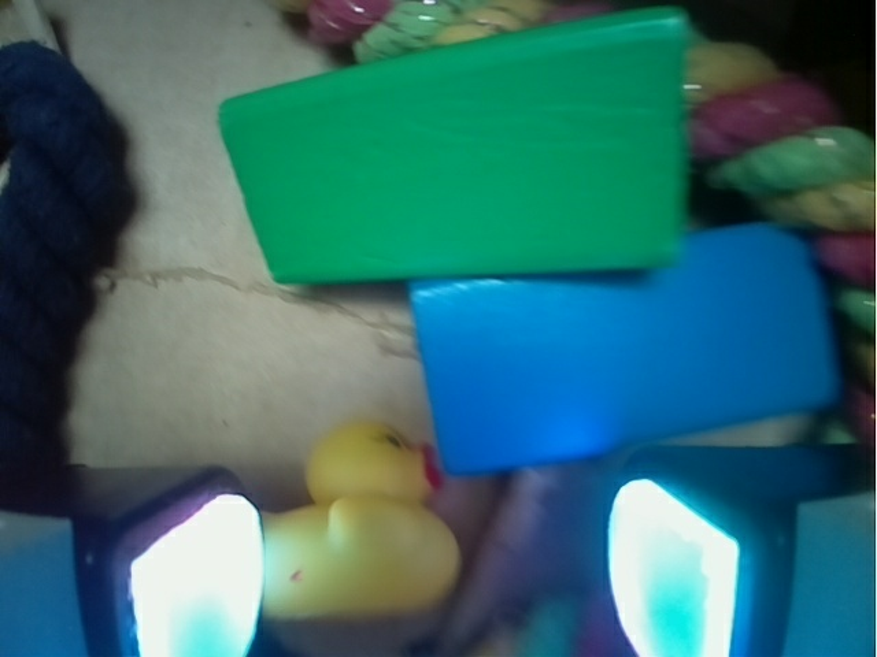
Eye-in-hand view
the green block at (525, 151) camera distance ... 60 mm
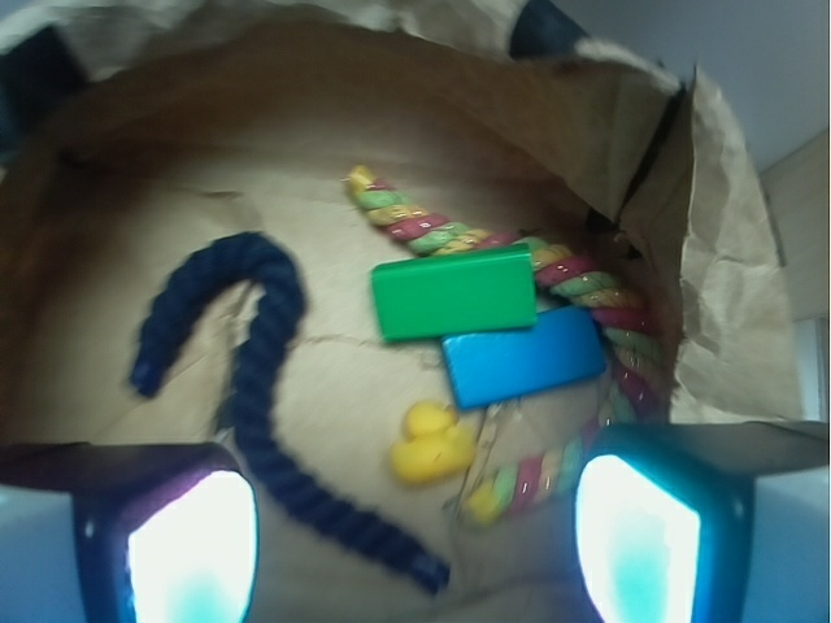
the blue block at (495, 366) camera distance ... 173 mm
